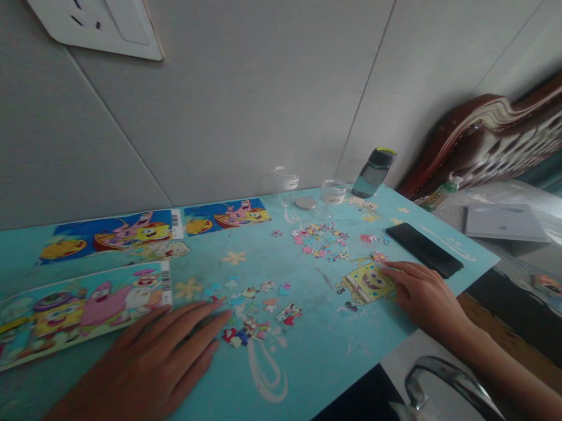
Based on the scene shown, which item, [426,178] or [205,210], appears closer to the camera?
[205,210]

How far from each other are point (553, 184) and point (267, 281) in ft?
7.30

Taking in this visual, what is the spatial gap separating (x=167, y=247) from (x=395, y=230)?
44.5cm

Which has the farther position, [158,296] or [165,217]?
[165,217]

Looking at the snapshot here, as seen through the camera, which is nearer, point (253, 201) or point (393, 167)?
point (253, 201)

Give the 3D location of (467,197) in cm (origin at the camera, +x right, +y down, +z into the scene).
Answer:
(101.1, -10.0, 78.0)

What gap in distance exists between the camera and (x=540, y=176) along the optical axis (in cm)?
93.0

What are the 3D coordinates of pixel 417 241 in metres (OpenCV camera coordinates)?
(0.306, 0.093, 0.349)

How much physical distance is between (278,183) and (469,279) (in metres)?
0.45

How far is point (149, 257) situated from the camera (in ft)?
1.10

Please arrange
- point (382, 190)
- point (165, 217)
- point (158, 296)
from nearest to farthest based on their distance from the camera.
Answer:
point (158, 296)
point (165, 217)
point (382, 190)

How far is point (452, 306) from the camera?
0.18 m

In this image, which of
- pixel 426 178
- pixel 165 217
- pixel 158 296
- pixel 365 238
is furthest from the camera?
pixel 426 178

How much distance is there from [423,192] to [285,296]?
77.8 centimetres

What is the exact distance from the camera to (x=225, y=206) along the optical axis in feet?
1.45

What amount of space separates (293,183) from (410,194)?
0.60m

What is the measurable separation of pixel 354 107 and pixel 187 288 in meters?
0.51

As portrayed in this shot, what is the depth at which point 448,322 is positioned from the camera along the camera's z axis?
17.6 centimetres

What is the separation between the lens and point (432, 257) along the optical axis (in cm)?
31.3

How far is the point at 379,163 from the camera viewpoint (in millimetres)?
403

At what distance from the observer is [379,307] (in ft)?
0.82

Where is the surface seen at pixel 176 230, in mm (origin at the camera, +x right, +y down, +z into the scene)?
(-177, 48, 379)

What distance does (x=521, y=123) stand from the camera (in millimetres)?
446
